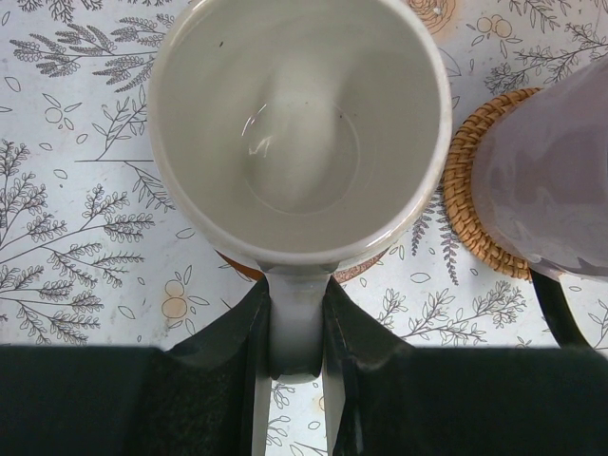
Is it the white cup at pixel column 299, row 133 or the tan coaster at pixel column 463, row 195 that's closer to the camera? The white cup.
Is it the spot at pixel column 515, row 419 or the spot at pixel column 202, row 256 that's closer to the camera? The spot at pixel column 515, row 419.
Is it the spot at pixel column 289, row 190 or the spot at pixel column 313, row 248 that's closer to the camera? The spot at pixel column 313, row 248.
Is it the spot at pixel column 509, row 252 or the spot at pixel column 252, row 439 that's closer to the camera? The spot at pixel column 252, row 439.
